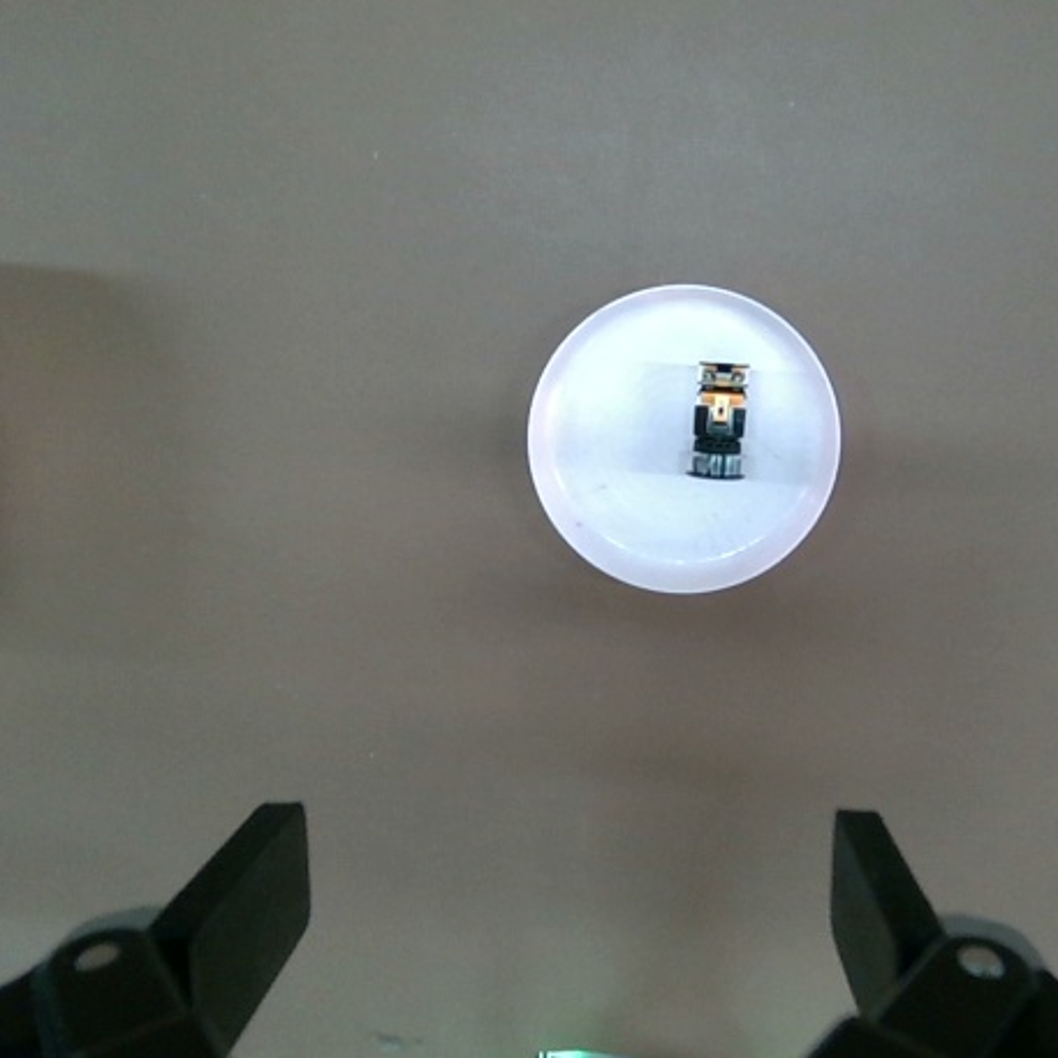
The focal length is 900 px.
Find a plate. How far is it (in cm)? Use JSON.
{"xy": [660, 526], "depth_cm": 55.7}
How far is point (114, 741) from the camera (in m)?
0.62
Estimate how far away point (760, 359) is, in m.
0.53
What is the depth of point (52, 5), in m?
0.51
